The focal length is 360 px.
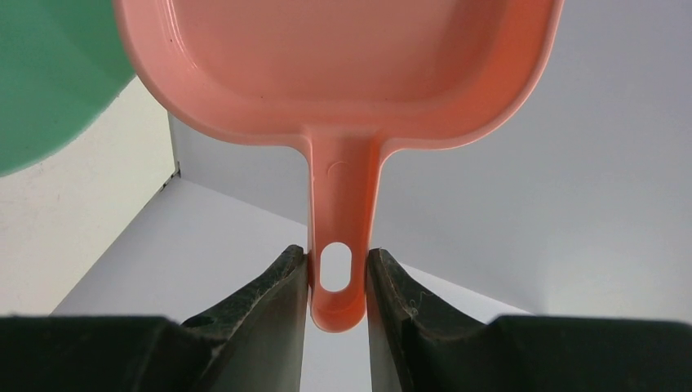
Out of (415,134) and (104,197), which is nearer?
(415,134)

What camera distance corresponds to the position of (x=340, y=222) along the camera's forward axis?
12.7cm

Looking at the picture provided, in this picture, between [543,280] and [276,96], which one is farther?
[543,280]

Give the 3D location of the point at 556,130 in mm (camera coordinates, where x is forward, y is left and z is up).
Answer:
(495, -301, 92)

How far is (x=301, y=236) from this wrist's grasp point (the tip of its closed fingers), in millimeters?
634

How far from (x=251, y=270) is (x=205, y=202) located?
0.628ft

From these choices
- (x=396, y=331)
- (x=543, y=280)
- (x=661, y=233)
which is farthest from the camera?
(x=543, y=280)

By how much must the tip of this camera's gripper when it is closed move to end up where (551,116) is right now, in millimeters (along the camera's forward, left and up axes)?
(337, -290, 127)

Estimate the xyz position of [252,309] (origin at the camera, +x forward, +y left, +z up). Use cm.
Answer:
(6.8, 1.8, -2.2)

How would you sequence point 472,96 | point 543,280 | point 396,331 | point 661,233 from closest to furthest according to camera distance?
point 396,331, point 472,96, point 661,233, point 543,280

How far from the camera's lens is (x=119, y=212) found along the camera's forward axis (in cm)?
61.4

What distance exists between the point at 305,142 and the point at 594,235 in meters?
0.642

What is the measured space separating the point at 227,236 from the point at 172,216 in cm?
12.0

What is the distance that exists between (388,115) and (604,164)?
0.523 meters

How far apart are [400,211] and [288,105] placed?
552 mm

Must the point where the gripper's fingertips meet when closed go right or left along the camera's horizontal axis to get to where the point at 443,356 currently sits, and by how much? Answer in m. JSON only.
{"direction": "right", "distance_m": 0.017}

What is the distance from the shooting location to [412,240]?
27.73 inches

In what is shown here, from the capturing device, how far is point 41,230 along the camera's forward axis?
454 millimetres

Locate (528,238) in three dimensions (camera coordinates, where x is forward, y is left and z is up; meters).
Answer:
(0.627, -0.329, -0.076)

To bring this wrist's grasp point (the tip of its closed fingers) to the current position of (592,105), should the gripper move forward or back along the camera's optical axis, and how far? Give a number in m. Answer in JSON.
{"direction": "forward", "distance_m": 0.314}

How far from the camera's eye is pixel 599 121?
0.472 metres

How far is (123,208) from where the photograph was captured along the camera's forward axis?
62.4 cm

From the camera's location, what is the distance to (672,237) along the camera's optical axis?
1.800 ft

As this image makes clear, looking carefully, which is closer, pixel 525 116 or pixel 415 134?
pixel 415 134

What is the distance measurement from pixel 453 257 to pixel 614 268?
0.274m

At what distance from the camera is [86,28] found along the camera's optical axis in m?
0.114

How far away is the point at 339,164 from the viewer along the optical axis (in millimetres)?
121
